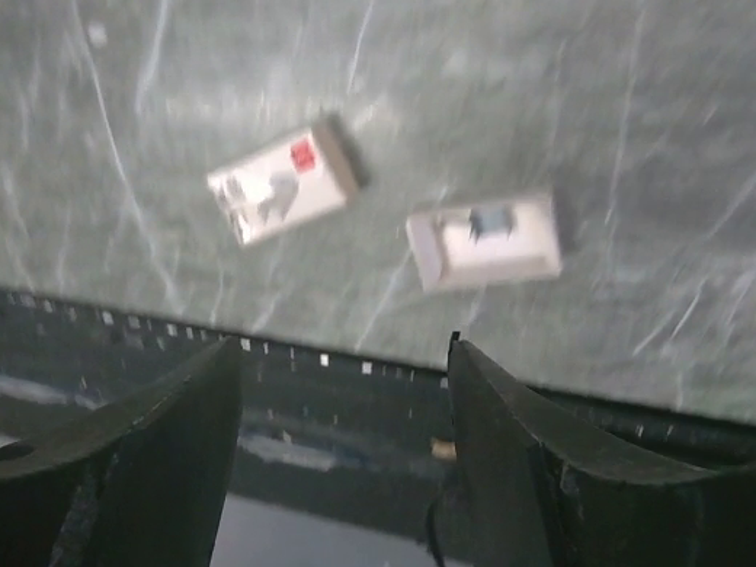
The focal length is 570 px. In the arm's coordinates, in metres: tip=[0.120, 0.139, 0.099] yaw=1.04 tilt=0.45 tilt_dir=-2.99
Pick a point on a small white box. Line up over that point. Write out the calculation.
Small white box: pixel (298, 181)
Where the gripper would land: (421, 211)
Error right in the image ≈ -0.044 m
Error up in the image ≈ 0.014 m
Image right, in the arm's axes = (cos(yaw), sin(yaw)) = (cos(1.04), sin(1.04)) = (0.506, 0.862)
Image up, in the arm's axes = (-sin(yaw), cos(yaw)) = (-0.862, 0.506)
Move = error right × image right + error up × image up = -0.044 × (0.506, 0.862) + 0.014 × (-0.862, 0.506) = (-0.034, -0.031) m
Goal = tip + move = (0.120, 0.139) + (-0.034, -0.031) = (0.086, 0.108) m
Length of the move = √((-0.034)² + (-0.031)²) = 0.046 m
Lined up already (within 0.02 m)? 0.046 ≥ 0.02, so no
